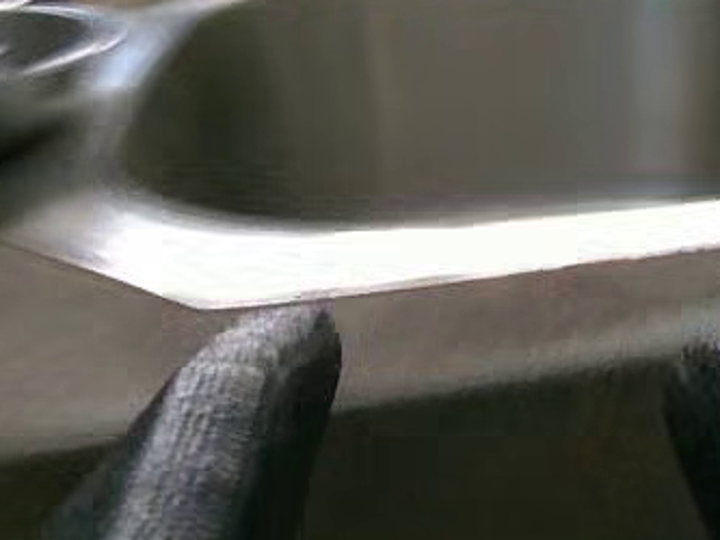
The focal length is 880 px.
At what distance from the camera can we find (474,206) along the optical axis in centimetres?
63.5

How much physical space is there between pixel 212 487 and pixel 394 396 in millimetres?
72

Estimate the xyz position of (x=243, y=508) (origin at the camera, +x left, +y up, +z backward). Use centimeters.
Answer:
(0.9, -1.8, -6.8)

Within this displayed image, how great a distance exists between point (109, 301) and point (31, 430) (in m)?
0.043

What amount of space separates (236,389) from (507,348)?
7.4cm

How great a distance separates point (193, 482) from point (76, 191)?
0.606ft

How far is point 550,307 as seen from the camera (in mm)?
154

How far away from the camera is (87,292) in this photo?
17.9cm

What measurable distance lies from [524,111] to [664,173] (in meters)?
0.115

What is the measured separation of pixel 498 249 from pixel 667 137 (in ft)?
1.619

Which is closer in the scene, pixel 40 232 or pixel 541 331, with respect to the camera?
pixel 541 331

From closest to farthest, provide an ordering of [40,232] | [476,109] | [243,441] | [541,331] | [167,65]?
[243,441] < [541,331] < [40,232] < [167,65] < [476,109]

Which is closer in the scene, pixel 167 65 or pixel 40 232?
pixel 40 232

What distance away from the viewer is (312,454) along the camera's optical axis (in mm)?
100

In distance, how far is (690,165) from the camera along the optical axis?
0.621m

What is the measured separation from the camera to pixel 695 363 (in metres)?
0.099

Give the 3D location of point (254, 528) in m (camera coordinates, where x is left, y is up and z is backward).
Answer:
(0.008, -0.020, -0.070)

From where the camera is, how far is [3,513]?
0.136 meters

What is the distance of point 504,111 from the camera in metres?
0.619

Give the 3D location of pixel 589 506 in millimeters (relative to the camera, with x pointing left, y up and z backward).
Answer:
(-39, -40, -147)

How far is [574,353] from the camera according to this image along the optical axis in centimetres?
14.0

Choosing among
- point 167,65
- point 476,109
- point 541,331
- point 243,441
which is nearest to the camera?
point 243,441

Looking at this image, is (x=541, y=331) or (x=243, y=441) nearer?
(x=243, y=441)
